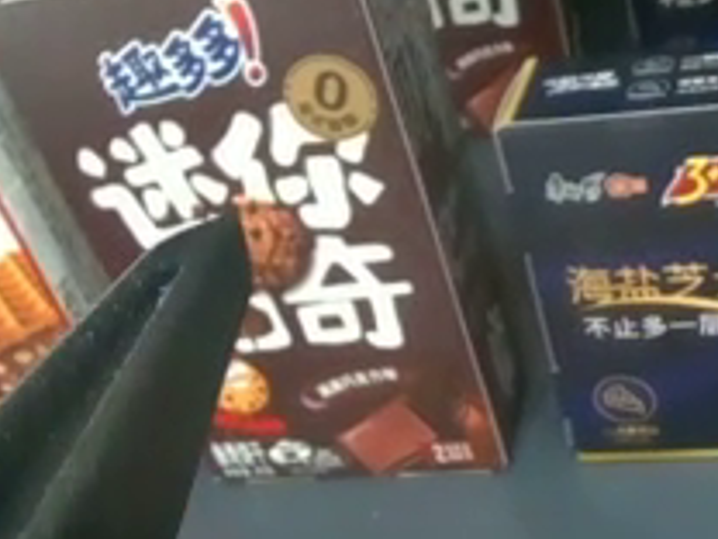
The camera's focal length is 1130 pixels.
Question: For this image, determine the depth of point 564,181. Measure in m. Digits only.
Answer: 0.255

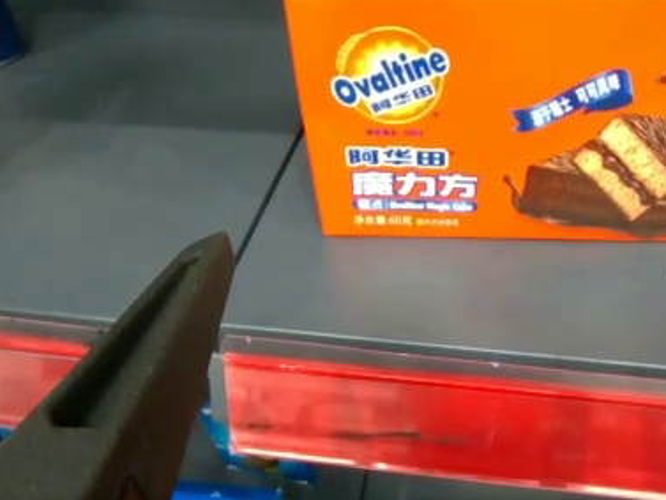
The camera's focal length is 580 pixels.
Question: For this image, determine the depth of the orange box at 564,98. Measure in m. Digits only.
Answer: 0.215

